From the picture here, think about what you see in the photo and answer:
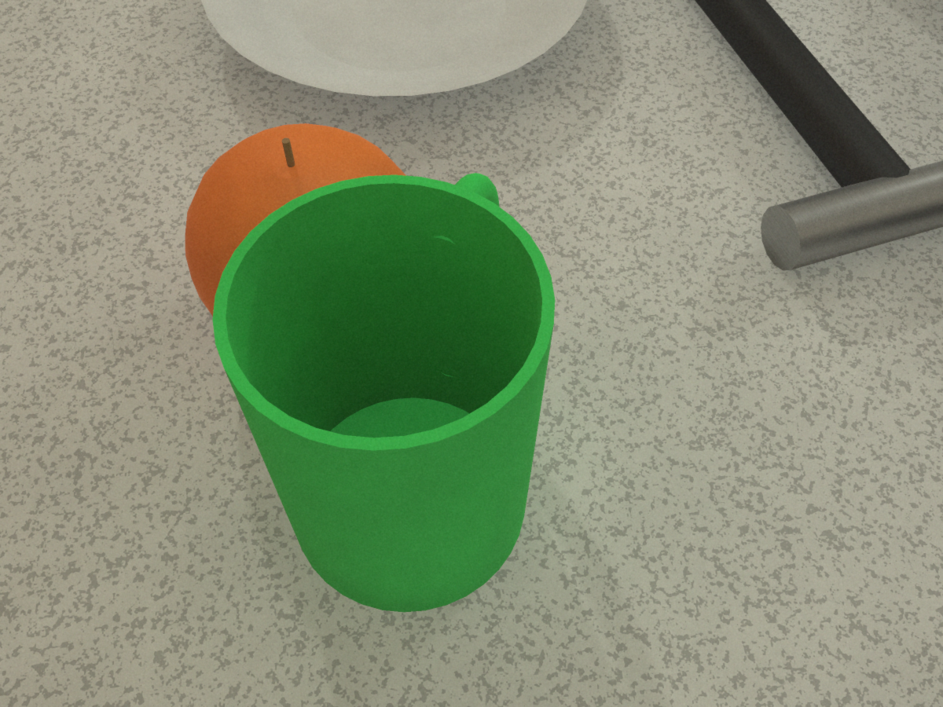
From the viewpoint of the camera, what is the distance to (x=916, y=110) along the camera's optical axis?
1.344 feet

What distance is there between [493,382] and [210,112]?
21.4 cm

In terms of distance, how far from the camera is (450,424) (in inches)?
7.33

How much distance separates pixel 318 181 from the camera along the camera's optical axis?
10.86 inches

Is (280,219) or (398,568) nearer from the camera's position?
(280,219)

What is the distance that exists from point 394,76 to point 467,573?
247 millimetres

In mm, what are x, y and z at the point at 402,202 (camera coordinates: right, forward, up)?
(-18, 230, 40)

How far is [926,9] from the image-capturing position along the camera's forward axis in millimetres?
452

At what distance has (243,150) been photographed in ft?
0.94

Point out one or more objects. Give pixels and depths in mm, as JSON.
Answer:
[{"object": "mug", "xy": [393, 357], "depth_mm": 293}]

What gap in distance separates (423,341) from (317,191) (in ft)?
0.25

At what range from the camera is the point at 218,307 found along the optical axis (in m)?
0.20

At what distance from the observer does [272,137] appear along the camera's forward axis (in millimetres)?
288

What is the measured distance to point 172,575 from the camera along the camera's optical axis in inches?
11.17

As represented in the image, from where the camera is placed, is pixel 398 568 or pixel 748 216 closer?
pixel 398 568

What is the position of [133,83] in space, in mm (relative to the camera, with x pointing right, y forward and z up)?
(-161, 415, 129)

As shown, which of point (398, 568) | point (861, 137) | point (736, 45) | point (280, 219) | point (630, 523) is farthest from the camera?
point (736, 45)

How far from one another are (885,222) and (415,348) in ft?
0.64
